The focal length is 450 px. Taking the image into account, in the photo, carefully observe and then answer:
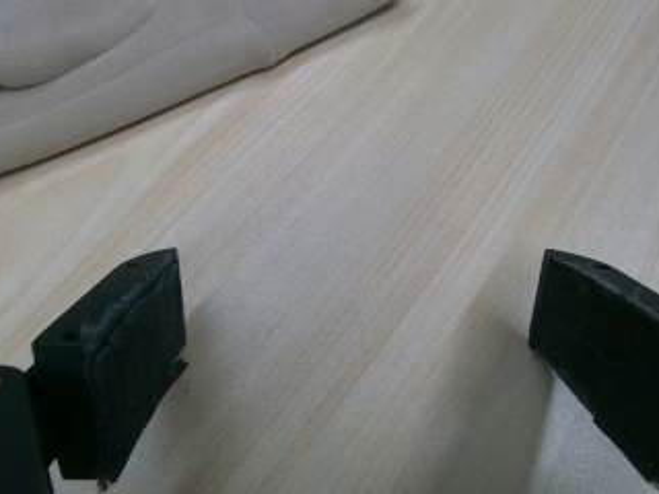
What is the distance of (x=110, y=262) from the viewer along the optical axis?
0.371 ft

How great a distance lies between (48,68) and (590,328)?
16.7cm

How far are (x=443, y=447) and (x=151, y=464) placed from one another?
0.204 feet

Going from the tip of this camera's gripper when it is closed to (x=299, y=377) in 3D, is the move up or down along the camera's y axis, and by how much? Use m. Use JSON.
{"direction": "down", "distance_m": 0.022}

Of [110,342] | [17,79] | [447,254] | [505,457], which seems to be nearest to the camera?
[110,342]

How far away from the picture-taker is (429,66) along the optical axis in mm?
148

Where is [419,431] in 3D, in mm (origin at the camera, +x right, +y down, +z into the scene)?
(19, 40, 97)

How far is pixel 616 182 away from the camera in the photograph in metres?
0.128

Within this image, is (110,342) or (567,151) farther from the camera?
(567,151)

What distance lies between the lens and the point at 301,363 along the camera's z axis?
0.103m

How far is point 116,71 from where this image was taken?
0.472ft

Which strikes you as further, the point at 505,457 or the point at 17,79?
the point at 17,79

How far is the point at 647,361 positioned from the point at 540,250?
0.054m

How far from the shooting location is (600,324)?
7.6 cm

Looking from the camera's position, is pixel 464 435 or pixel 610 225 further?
pixel 610 225

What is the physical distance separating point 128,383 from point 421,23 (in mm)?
149

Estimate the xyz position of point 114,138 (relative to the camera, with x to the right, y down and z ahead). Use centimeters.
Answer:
(-6.4, -3.2, 13.1)

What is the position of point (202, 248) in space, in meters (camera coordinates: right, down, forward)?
(-0.033, 0.000, 0.116)

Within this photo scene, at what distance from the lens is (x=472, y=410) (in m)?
0.100

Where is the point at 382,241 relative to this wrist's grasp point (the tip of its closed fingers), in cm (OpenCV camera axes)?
(0.7, -0.9, 0.4)

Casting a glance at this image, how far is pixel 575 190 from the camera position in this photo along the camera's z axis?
127mm

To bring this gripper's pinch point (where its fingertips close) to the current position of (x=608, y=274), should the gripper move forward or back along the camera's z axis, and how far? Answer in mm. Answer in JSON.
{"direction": "back", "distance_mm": 35}

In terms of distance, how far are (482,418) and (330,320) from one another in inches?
1.58

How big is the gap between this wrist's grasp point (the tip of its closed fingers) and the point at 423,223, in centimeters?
2.4

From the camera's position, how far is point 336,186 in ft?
0.412

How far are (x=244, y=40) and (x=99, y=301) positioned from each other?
11.3 cm

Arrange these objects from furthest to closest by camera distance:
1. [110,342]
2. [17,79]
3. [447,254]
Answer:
[17,79] → [447,254] → [110,342]
